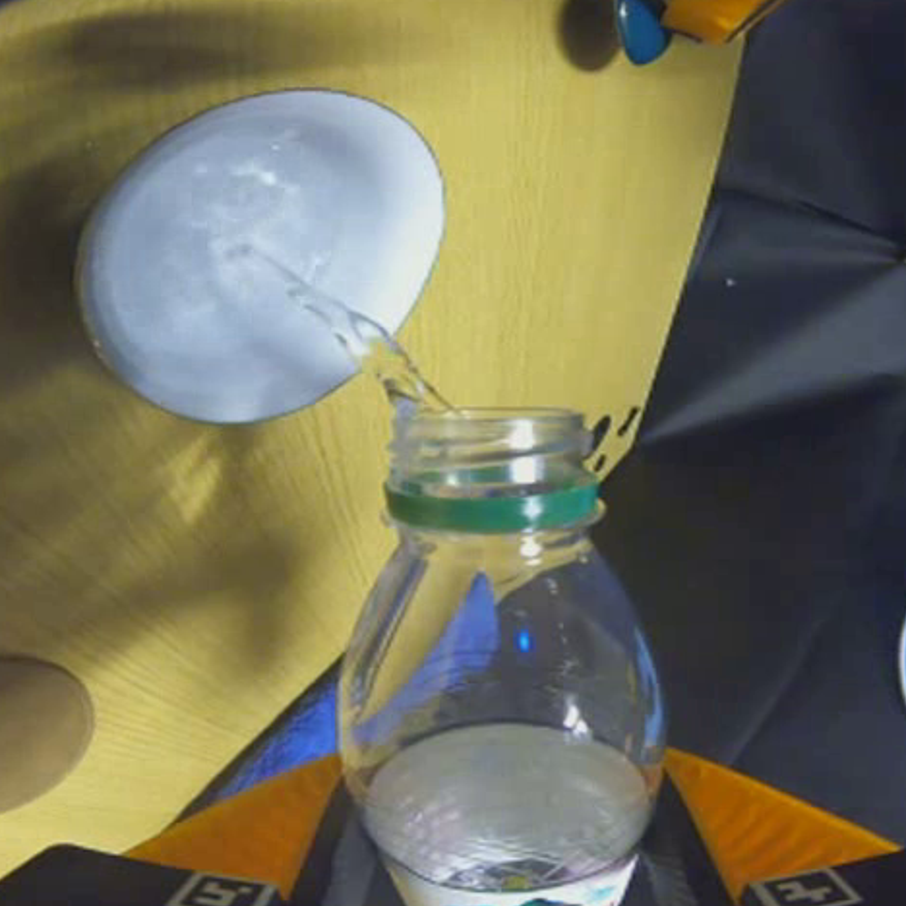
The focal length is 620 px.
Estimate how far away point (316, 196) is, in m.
0.108
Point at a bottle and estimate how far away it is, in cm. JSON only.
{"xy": [496, 680], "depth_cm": 9.2}
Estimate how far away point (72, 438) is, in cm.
14.3
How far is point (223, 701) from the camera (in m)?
0.287
